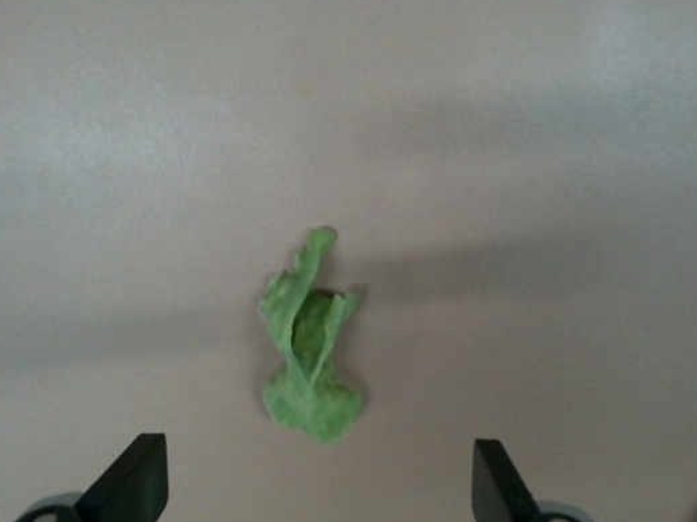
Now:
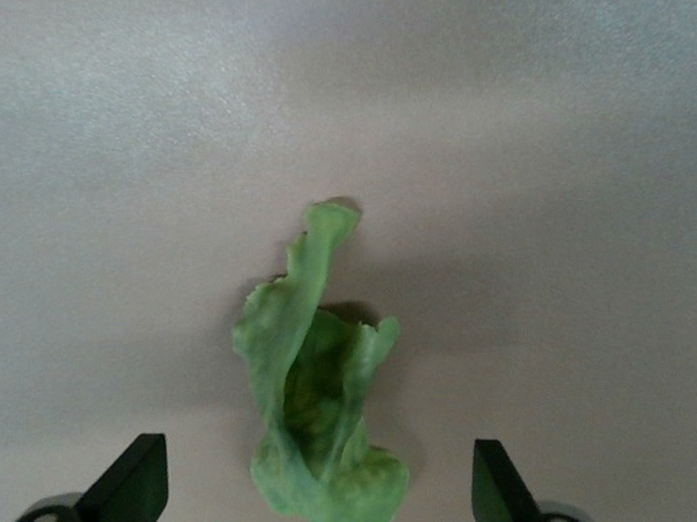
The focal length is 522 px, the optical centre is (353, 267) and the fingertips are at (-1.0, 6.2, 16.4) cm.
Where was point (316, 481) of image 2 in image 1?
[307, 381]
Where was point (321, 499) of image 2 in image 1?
[309, 395]
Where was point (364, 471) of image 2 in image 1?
[333, 389]
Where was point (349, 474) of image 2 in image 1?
[325, 386]
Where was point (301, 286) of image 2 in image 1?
[302, 274]
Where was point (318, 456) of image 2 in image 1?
[309, 369]
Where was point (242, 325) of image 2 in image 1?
[266, 297]
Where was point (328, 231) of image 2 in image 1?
[319, 244]
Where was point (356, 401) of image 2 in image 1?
[332, 338]
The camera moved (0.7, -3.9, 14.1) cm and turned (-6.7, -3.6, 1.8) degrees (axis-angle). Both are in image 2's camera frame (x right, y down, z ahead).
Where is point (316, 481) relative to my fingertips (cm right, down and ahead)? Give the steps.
In image 1: (307, 381)
Lens distortion: small
Corrected for the turn = (307, 381) rotated by (6.7, 3.6, -1.8) degrees = (343, 319)
Shift in y = 319 − 481 = -162 px
Pixels from centre = 319 − 267 = 52 px
Depth = (focal length × move down − pixels from centre × move ahead) / shift = (522 × (-3.9) − 52 × 14.1) / (-162) = (-2035.8 − 733.2) / (-162) = -2769 / (-162) = 17.1 cm
Right of the camera = (x − centre x) × depth / focal length = (316 − 353) × 17.1 / 522 = -1.2 cm
Down from the camera = (y − centre y) × depth / focal length = (481 − 267) × 17.1 / 522 = 7.0 cm
From the fingertips = (right, down, depth) − fingertips = (-1.2, 7.0, 17.1) − (-1.0, 6.2, 16.4) = (-0.2, 0.8, 0.7) cm
Between the fingers? maybe
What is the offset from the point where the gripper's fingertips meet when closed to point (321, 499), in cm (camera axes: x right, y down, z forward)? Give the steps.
In image 1: (309, 395)
Lens distortion: small
Corrected for the turn = (309, 395) rotated by (6.7, 3.6, -1.8) degrees = (346, 332)
Shift in y = 332 − 499 = -167 px
Pixels from centre = 332 − 267 = 65 px
Depth = (focal length × move down − pixels from centre × move ahead) / shift = (522 × (-3.9) − 65 × 14.1) / (-167) = (-2035.8 − 916.5) / (-167) = -2952.3 / (-167) = 17.7 cm
Right of the camera = (x − centre x) × depth / focal length = (321 − 353) × 17.7 / 522 = -1.1 cm
Down from the camera = (y − centre y) × depth / focal length = (499 − 267) × 17.7 / 522 = 7.9 cm
From the fingertips = (right, down, depth) − fingertips = (-1.1, 7.9, 17.7) − (-1.0, 6.2, 16.4) = (-0.1, 1.7, 1.3) cm
Between the fingers? no
